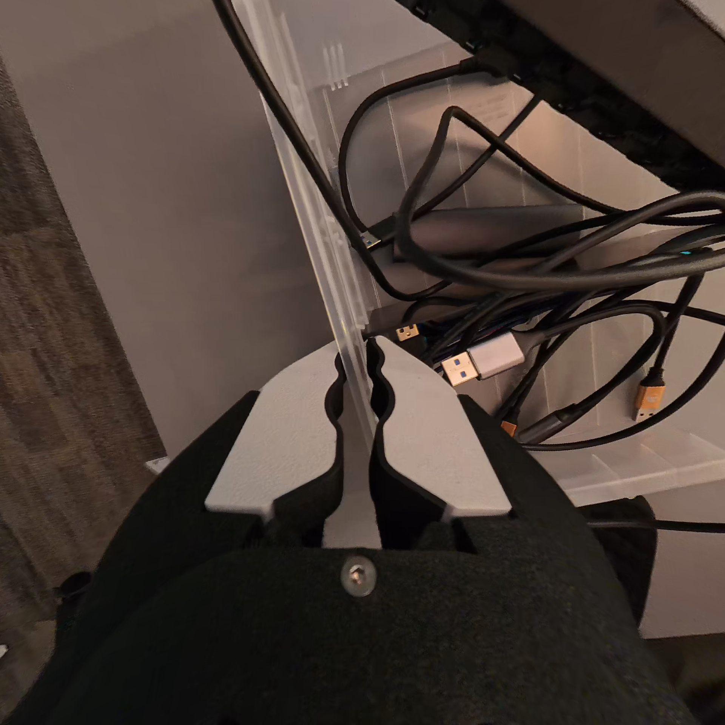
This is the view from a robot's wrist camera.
### Determine the distance from the spot at pixel <292, 280> to the spot at pixel <102, 30>.
Options: 94 mm | 53 mm | 30 mm | 166 mm
166 mm

### In three-dimensional space, how far apart are the spot at pixel <318, 258> and the spot at pixel <101, 469>?
Options: 1459 mm | 346 mm | 903 mm | 559 mm
1459 mm

### Check the photo: how much farther is the spot at pixel <101, 384> than the spot at pixel <292, 280>?
Options: 1198 mm | 823 mm
823 mm

### distance camera the spot at pixel <318, 258>
Options: 439 mm | 111 mm | 220 mm
111 mm

### Report the depth value at the spot at pixel <382, 294>.
Options: 120 mm | 549 mm | 331 mm | 200 mm
200 mm

### Depth reading at the spot at pixel <101, 469>?
Options: 1753 mm | 1126 mm | 2729 mm
1126 mm

### Measure the spot at pixel <101, 384> to the spot at pixel <382, 294>, straight line.
Options: 656 mm | 1227 mm
1227 mm

